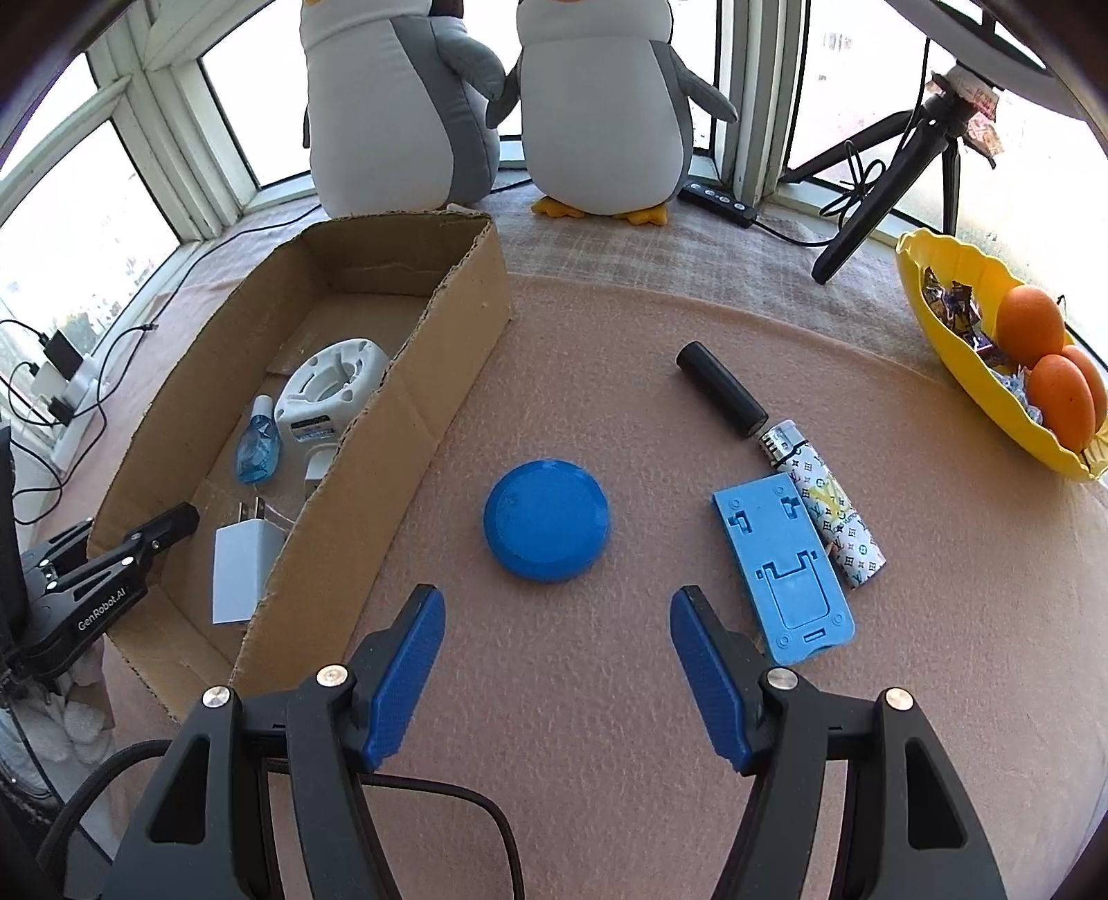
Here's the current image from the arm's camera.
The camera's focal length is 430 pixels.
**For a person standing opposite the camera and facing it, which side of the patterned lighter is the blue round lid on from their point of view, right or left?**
right

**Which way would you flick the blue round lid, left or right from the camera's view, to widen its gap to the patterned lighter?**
left

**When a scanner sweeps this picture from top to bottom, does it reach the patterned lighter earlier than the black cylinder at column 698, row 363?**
no

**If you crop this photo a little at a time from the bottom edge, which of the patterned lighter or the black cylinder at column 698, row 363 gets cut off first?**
the patterned lighter

